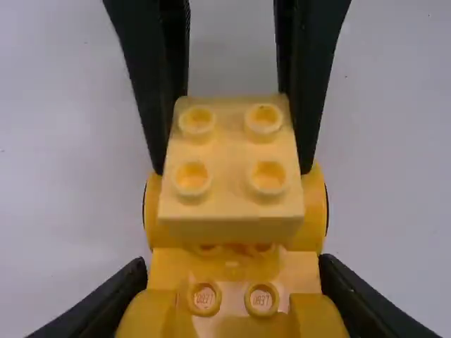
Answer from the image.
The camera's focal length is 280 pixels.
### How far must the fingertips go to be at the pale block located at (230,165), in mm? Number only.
45

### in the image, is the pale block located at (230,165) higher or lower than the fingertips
higher

